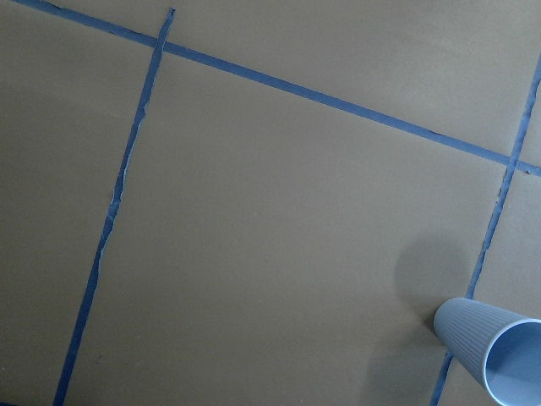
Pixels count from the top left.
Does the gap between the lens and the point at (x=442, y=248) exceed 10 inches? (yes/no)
yes

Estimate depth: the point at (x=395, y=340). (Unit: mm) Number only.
440

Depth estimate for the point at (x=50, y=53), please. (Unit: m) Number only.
0.381

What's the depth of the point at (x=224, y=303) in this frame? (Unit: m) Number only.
0.416

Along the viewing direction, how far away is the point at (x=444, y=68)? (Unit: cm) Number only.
42.6

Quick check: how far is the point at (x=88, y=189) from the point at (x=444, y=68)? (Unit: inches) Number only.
15.5

